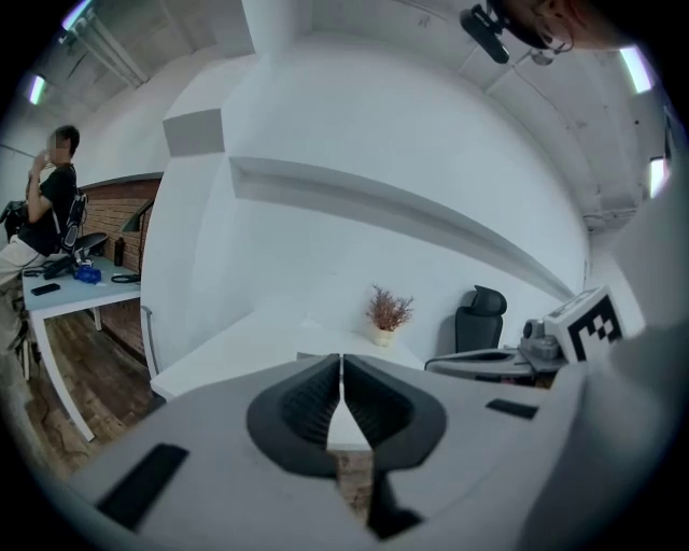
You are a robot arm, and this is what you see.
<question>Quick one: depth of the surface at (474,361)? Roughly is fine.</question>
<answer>Around 12 centimeters.</answer>
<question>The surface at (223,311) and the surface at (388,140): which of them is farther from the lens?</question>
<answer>The surface at (223,311).</answer>
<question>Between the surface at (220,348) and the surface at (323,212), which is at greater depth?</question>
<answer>The surface at (323,212).</answer>
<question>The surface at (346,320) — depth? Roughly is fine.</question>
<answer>Around 83 centimeters.</answer>
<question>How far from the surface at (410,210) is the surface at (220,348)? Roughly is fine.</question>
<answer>Around 106 centimeters.</answer>
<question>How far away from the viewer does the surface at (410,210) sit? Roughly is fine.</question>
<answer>Around 85 centimeters.</answer>
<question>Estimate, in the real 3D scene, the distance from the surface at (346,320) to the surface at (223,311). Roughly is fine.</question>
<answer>Around 67 centimeters.</answer>
